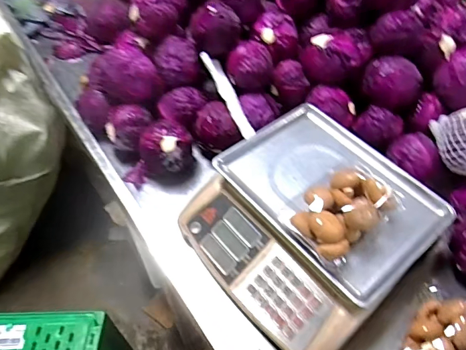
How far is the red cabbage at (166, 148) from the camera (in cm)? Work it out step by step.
Edges: (166, 119), (166, 177)
Physical size ~ 11.9 cm
Apparent size = 177 - 119 = 58 px
Focal length ~ 400 px
Depth = focal length * physical size / apparent size = 400 * 11.9 / 58 = 82.1 cm
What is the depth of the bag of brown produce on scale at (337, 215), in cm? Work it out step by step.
Edges: (317, 254), (388, 187)
Physical size ~ 14.8 cm
Apparent size = sqrt((388 - 317)**2 + (254 - 187)**2) = 98 px
Depth = focal length * physical size / apparent size = 400 * 14.8 / 98 = 60.4 cm
